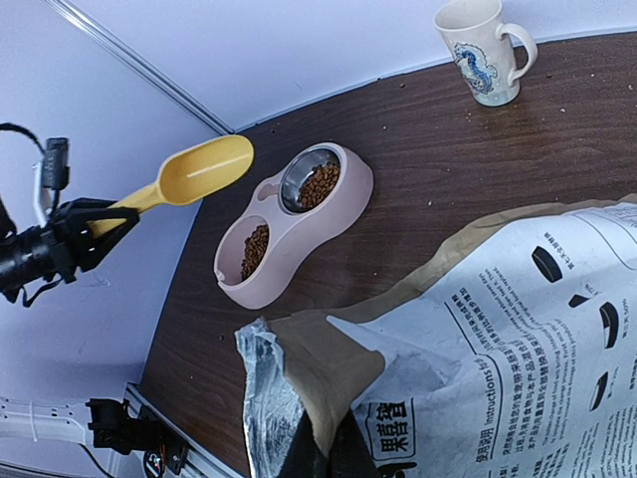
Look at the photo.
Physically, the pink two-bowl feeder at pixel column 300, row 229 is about 287 mm in length.
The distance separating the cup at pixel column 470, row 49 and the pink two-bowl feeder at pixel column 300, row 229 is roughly 329 mm.
